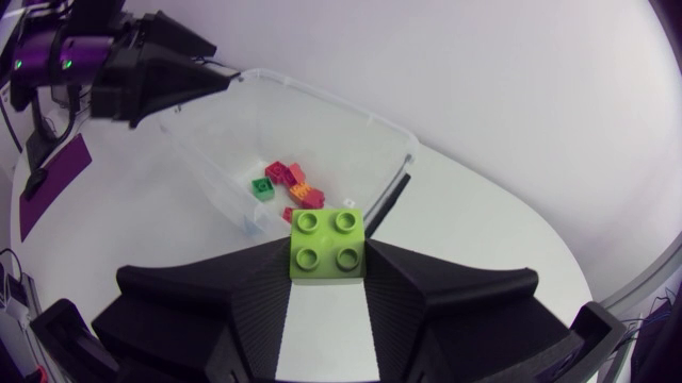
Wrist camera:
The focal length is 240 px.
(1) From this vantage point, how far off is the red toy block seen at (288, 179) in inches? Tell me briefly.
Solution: It's roughly 15.8 inches from the lens.
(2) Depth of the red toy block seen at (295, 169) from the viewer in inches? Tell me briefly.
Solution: Close to 15.8 inches.
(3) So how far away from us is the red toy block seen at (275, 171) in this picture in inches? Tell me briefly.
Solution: About 16.1 inches.
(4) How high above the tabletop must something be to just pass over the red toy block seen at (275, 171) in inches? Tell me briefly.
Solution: It reaches 1.0 inches.
